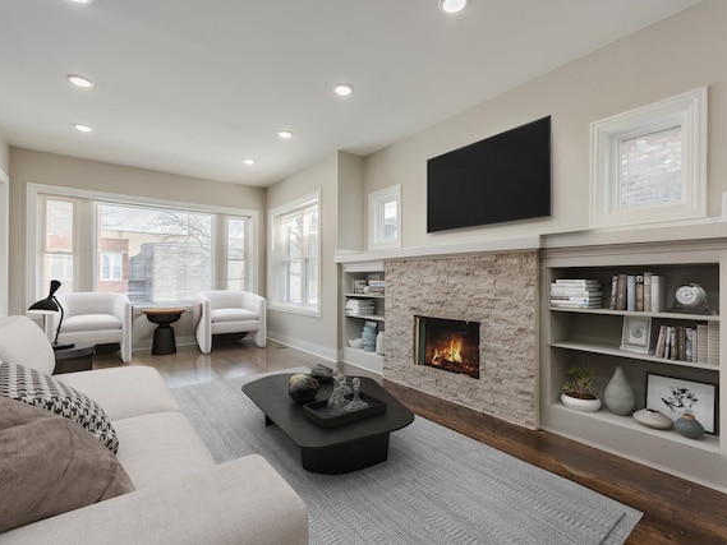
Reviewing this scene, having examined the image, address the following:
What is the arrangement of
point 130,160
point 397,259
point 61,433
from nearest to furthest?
1. point 61,433
2. point 397,259
3. point 130,160

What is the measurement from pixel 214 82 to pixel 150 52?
49 centimetres

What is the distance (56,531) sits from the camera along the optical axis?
673 mm

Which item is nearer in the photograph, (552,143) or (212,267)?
(552,143)

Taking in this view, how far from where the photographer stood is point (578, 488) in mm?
1853

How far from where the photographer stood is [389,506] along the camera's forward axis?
170 centimetres

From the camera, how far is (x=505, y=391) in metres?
2.77

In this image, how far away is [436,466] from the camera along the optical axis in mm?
2052

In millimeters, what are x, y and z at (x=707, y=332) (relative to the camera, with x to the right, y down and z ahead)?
(1860, 325, 1995)

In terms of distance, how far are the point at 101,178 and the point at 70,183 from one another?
1.15ft

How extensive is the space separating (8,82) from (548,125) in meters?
4.37

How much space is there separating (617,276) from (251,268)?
527 centimetres

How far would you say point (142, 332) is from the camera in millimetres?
5333

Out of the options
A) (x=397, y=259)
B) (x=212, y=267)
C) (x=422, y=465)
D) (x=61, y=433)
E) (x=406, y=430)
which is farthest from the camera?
(x=212, y=267)

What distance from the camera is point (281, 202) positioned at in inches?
232

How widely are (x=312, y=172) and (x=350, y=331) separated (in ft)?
7.37

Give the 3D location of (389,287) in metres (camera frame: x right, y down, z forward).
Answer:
(0.27, 0.16, 3.91)

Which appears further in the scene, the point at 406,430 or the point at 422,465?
the point at 406,430

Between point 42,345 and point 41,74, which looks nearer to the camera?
point 42,345

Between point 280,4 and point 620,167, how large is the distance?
2.47 metres

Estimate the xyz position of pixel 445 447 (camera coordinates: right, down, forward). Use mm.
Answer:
(506, 1084, 2284)

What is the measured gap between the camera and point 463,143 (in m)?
3.51

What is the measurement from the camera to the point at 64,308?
14.7 ft
